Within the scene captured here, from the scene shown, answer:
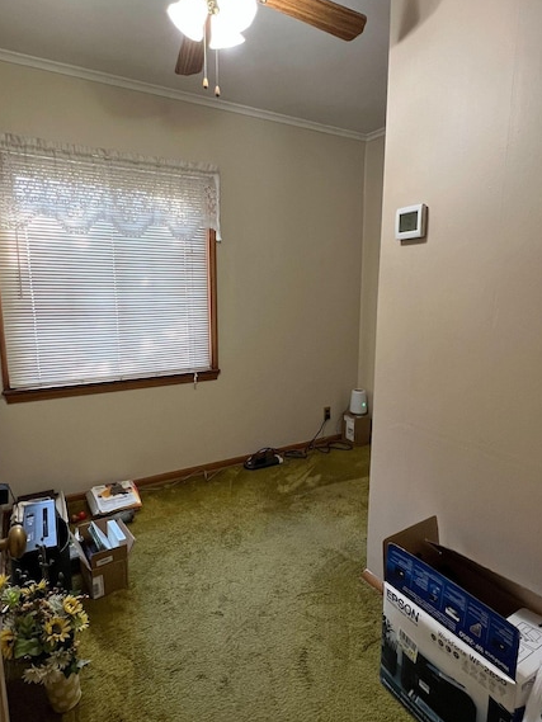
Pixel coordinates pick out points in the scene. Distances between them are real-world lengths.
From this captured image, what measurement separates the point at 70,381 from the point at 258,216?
68.0 inches

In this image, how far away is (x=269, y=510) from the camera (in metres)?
2.83

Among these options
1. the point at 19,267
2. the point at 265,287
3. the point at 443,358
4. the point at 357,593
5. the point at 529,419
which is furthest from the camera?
the point at 265,287

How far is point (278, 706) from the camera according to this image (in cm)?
155

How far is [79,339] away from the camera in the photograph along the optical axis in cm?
279

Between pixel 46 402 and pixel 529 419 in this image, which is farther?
pixel 46 402

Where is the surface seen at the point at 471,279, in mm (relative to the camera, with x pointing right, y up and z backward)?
(711, 288, -1569)

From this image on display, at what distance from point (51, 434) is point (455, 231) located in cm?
250

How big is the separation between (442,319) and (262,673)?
4.93ft

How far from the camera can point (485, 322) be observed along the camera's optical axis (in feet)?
5.04

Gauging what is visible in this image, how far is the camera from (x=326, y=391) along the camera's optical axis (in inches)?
152

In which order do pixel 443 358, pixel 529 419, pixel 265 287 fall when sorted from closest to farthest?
pixel 529 419
pixel 443 358
pixel 265 287

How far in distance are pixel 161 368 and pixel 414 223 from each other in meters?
1.98

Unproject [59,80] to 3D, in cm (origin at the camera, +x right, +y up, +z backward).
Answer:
(-119, 158, -252)

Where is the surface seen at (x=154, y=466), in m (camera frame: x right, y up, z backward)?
(-0.82, -0.74, -3.13)

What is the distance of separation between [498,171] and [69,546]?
7.40 feet

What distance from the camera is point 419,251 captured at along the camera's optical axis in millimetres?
1755

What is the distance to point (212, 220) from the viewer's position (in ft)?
9.97

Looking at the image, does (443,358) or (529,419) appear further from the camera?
(443,358)

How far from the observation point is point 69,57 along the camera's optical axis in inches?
95.4

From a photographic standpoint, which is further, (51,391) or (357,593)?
(51,391)

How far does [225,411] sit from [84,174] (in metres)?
1.82

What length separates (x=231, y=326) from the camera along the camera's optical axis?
3.29 meters
